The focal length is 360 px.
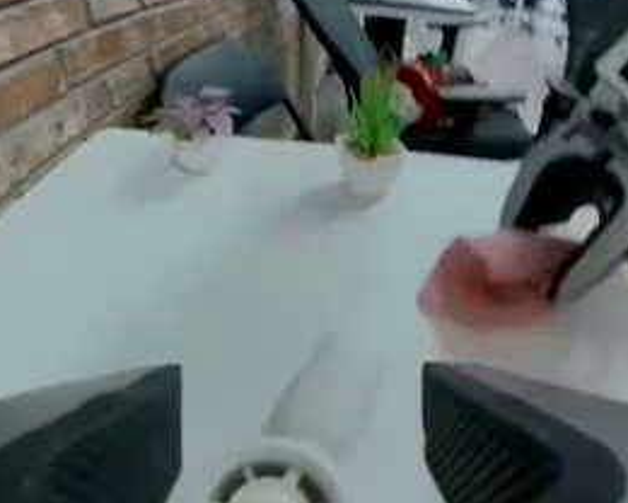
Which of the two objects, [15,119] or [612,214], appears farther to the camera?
[15,119]

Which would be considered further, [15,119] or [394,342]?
[15,119]

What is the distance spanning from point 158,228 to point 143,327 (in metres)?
0.099

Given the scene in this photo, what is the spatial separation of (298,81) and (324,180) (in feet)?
4.493

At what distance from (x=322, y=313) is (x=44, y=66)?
0.395m

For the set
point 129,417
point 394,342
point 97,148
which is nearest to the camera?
point 129,417

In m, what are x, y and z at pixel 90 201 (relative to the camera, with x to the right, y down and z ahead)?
(-0.222, -0.044, 0.322)

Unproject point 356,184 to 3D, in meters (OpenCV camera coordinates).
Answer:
(0.039, -0.060, 0.323)

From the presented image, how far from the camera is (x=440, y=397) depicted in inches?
3.41

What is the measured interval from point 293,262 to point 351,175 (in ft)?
0.329

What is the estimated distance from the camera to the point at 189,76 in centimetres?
53.7

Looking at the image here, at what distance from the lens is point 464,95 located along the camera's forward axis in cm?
79.3

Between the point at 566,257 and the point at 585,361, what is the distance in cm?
7.2

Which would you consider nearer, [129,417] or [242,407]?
[129,417]

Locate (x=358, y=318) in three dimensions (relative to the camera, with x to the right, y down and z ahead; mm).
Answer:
(30, 45, 243)

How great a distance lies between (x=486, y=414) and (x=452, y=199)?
0.288 m

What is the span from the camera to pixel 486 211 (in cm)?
31.4

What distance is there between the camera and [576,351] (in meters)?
0.216

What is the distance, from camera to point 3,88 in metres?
0.269

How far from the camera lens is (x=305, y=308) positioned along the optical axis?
248 millimetres

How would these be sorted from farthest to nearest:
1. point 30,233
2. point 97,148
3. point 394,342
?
point 97,148 → point 30,233 → point 394,342

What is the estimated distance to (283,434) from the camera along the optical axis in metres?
0.191

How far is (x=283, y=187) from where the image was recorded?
0.340m
